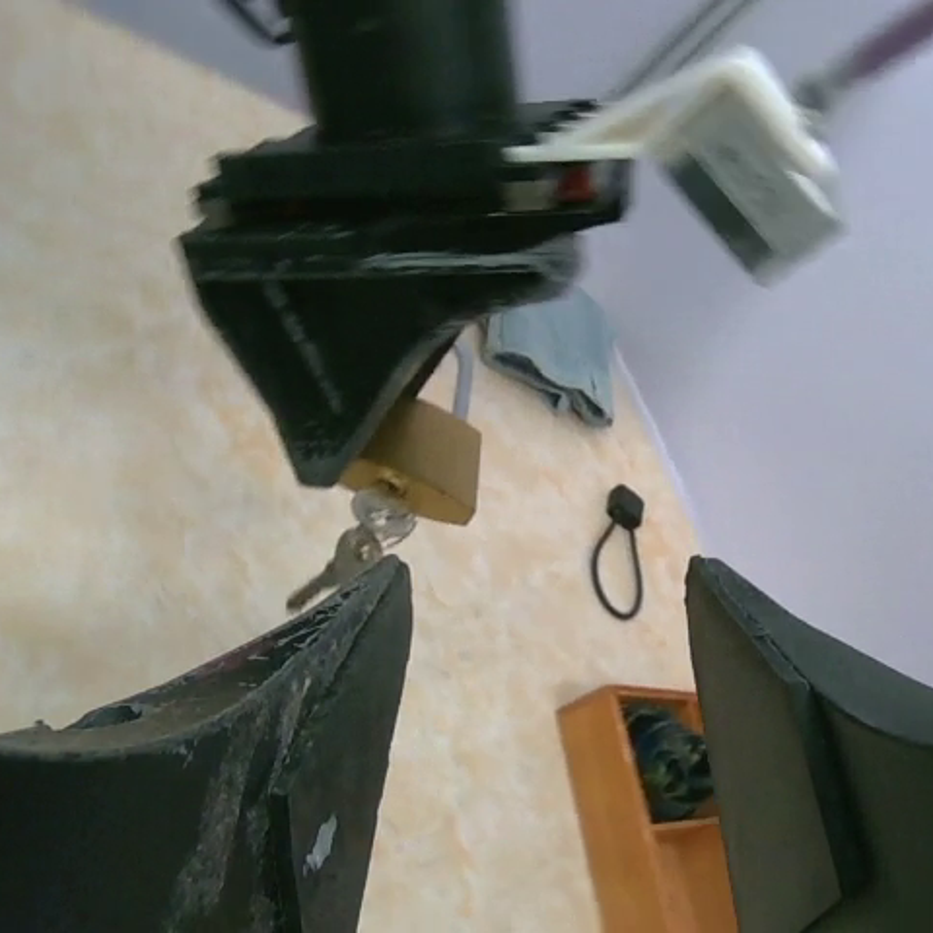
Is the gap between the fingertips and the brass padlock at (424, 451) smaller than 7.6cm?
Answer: no
